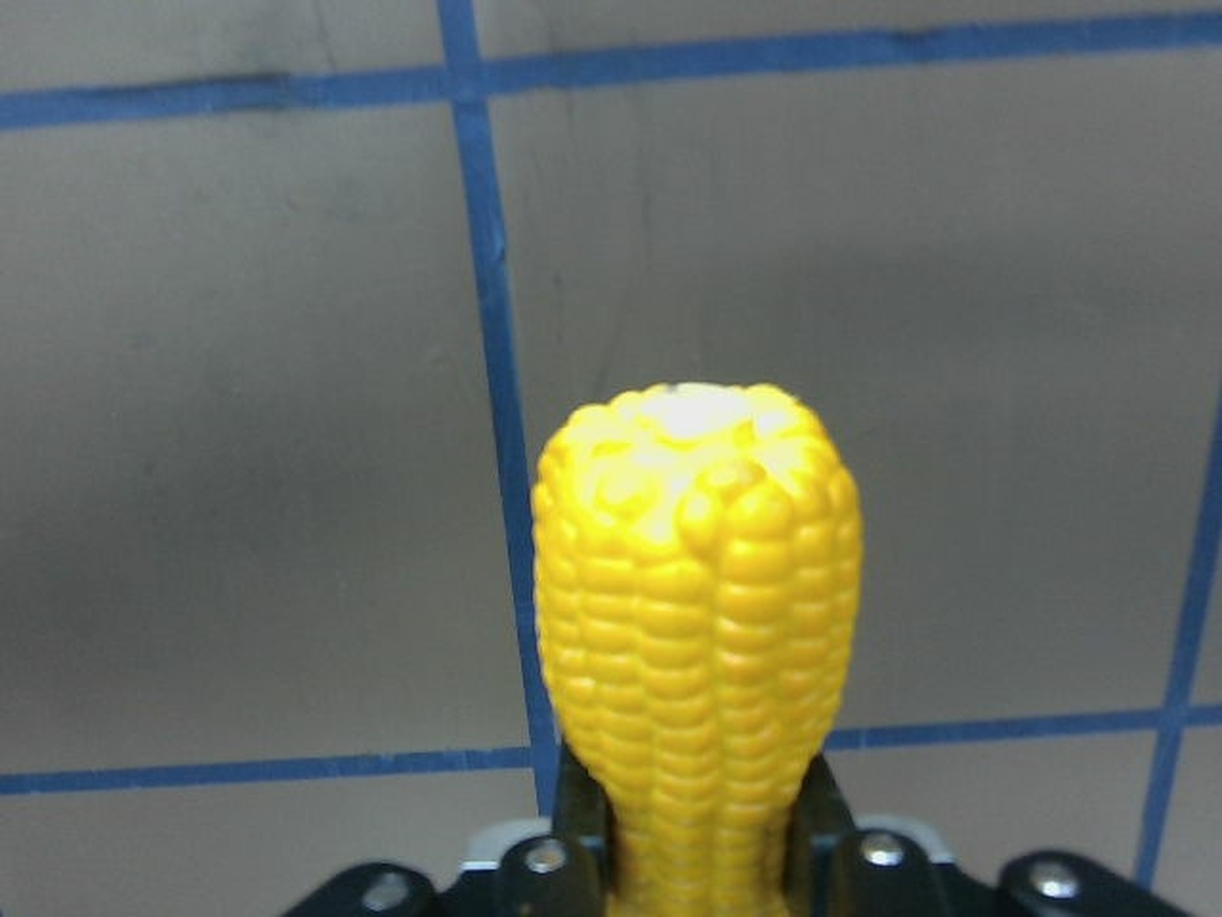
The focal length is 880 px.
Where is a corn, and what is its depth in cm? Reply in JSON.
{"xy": [697, 524], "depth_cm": 10.9}
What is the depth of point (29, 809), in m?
0.345
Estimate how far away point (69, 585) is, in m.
0.310
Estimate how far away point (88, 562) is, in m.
0.306
